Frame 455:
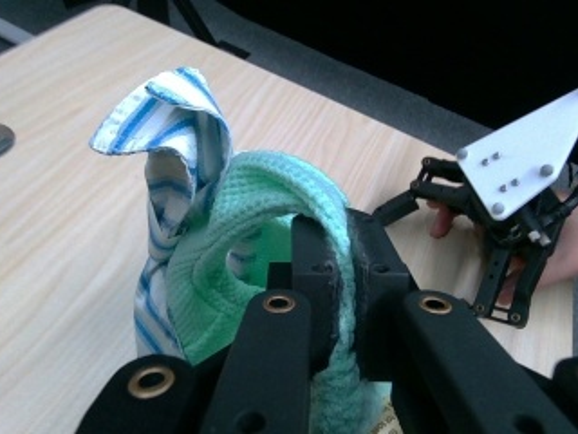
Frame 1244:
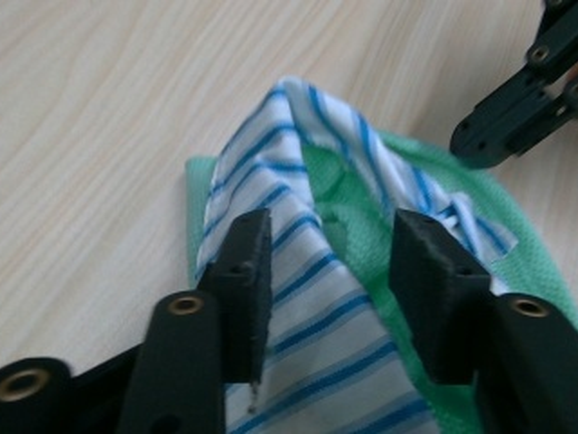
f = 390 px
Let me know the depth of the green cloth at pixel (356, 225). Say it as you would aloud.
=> Seventeen centimetres.
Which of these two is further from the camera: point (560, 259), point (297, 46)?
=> Point (297, 46).
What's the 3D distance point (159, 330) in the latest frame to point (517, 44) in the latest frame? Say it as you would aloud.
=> Twenty-seven centimetres.
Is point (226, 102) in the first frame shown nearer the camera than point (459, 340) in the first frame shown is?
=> No.
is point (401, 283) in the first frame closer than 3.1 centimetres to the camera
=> No.
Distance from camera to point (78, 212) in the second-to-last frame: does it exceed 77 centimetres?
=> No.
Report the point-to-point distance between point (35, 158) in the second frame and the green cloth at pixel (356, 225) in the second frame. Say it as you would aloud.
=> Sixteen centimetres.
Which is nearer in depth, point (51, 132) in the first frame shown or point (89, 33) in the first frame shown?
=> Point (51, 132) in the first frame shown.
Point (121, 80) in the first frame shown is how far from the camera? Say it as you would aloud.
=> Forty-one centimetres.
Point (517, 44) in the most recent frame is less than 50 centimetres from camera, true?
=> Yes.
